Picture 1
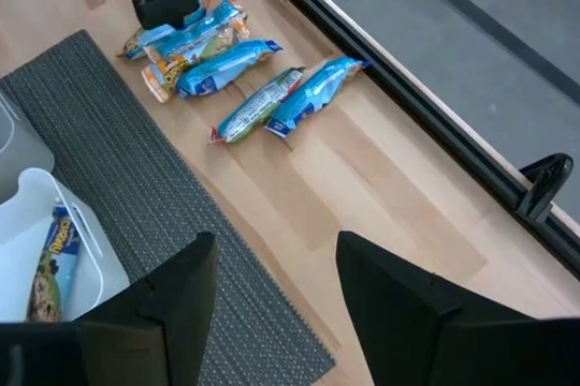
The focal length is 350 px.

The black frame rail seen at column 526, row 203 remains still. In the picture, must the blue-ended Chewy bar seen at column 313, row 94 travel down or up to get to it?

down

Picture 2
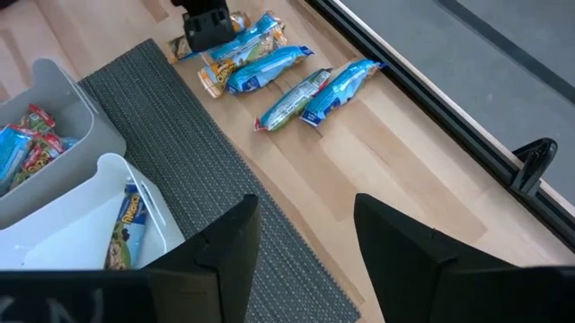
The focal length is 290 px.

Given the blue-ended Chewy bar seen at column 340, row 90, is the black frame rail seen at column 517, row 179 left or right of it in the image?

right

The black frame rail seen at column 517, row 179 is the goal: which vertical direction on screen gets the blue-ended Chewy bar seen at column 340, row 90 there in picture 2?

down

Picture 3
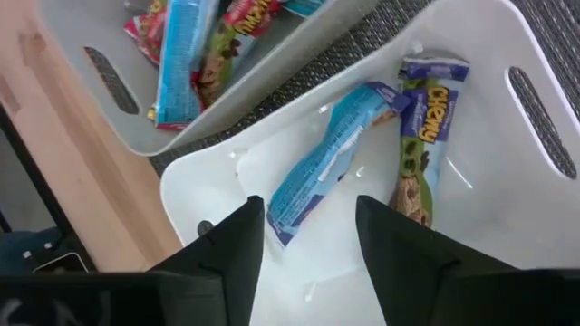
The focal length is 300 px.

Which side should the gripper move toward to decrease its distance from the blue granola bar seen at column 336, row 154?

right

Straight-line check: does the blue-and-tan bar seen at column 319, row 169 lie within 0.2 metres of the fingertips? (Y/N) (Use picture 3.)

Y

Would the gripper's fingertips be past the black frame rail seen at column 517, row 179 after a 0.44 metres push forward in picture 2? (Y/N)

Y

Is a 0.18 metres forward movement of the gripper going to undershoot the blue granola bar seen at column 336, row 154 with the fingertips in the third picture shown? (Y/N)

N

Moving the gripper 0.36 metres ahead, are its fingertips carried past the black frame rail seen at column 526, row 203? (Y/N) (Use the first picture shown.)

Y

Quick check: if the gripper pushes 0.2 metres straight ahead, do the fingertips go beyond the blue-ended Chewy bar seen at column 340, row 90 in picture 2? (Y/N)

N

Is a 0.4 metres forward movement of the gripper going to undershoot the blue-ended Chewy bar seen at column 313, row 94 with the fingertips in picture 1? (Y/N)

N

